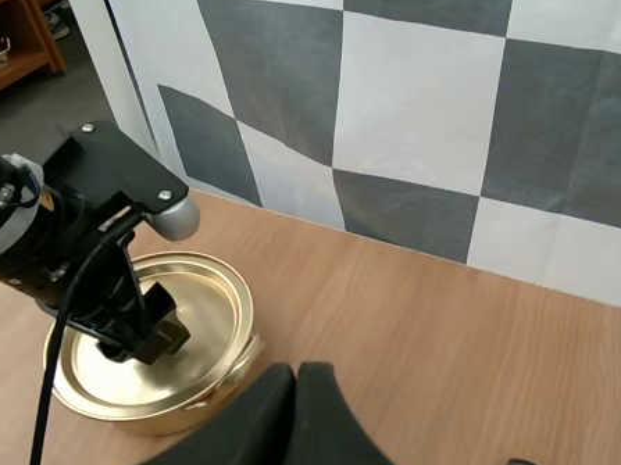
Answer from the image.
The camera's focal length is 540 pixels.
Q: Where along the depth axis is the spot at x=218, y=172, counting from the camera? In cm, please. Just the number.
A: 77.1
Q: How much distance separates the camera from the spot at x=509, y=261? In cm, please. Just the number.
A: 54.1
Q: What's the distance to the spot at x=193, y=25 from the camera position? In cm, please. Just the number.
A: 59.8
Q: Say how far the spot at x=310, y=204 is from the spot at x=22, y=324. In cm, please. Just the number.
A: 33.0
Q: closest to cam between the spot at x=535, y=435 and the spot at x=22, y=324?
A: spot at x=535, y=435
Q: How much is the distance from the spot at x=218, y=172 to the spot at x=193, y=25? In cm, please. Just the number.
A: 22.3
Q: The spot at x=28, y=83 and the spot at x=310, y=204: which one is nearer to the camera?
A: spot at x=310, y=204
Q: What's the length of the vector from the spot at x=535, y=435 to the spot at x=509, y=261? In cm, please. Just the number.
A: 18.2
